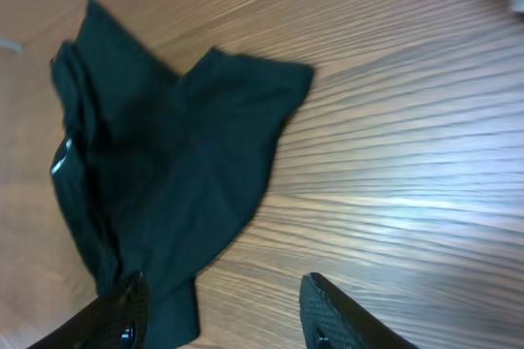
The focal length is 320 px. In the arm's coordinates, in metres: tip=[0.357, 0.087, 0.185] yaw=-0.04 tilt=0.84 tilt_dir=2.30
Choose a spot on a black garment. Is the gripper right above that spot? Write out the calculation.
Black garment: pixel (164, 158)
Going straight down, the gripper lands at: (375, 245)
Error right in the picture ≈ -0.254 m
Error up in the picture ≈ 0.097 m
Picture right, in the arm's axes = (cos(yaw), sin(yaw)) = (cos(-0.04), sin(-0.04)) = (0.999, -0.040)
Picture up, in the arm's axes = (-sin(yaw), cos(yaw)) = (0.040, 0.999)
Move = error right × picture right + error up × picture up = -0.254 × (0.999, -0.040) + 0.097 × (0.040, 0.999) = (-0.250, 0.107) m
New position = tip + move = (0.357, 0.087) + (-0.250, 0.107) = (0.107, 0.194) m
Distance to move = √((-0.250)² + 0.107²) = 0.272 m
Lined up (within 0.02 m)? 0.272 ≥ 0.02, so no
